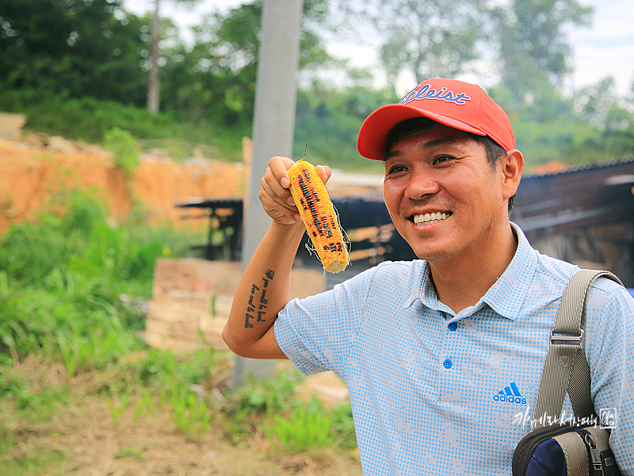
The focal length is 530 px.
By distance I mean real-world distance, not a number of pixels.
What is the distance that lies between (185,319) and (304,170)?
6.64 meters

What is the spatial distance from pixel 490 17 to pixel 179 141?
1294cm

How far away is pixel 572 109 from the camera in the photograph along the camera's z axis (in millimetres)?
14336

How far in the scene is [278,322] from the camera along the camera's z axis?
1870 millimetres

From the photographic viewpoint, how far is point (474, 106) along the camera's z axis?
1.48 metres

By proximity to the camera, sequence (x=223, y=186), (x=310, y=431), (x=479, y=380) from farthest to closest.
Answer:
1. (x=223, y=186)
2. (x=310, y=431)
3. (x=479, y=380)

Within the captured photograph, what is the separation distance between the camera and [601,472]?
4.05ft

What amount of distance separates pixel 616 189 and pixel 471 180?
879 centimetres

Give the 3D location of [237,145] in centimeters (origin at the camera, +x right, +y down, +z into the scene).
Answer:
(-353, -408, 2355)

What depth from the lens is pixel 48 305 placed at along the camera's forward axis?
7.60m

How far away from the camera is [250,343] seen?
191 cm

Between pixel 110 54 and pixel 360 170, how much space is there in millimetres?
16321

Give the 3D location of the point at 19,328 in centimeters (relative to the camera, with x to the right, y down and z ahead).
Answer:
(-370, 112, 658)

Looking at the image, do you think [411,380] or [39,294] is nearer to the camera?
[411,380]

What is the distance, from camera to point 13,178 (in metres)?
16.3

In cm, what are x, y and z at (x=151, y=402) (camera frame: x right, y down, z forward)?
(-163, 162, 524)

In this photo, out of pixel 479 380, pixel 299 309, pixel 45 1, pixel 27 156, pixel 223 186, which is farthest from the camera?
pixel 45 1

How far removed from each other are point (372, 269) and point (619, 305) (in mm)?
793

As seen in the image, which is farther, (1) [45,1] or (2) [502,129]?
(1) [45,1]

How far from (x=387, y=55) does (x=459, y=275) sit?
1443 centimetres

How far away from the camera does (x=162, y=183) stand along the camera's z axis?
19.4 m

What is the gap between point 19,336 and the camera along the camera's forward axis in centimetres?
657

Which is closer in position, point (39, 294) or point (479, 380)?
point (479, 380)
